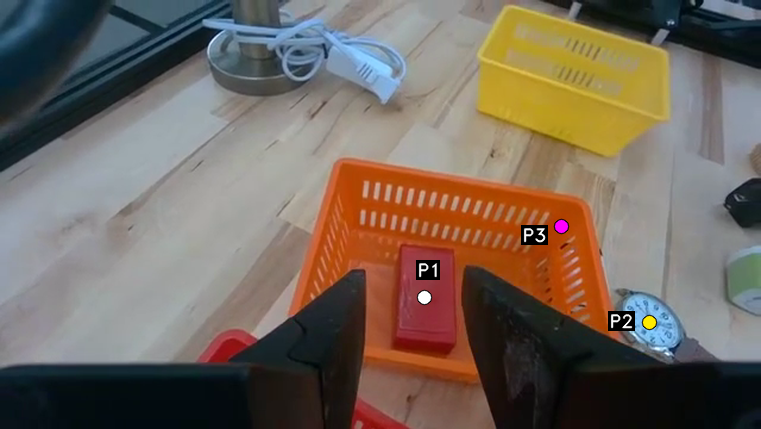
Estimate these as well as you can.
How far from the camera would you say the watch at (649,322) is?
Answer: About 24.2 centimeters
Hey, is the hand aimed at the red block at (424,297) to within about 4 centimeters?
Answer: No
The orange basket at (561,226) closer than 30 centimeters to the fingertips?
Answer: Yes
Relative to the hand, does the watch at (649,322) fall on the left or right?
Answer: Right
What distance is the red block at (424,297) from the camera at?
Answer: About 22.7 centimeters
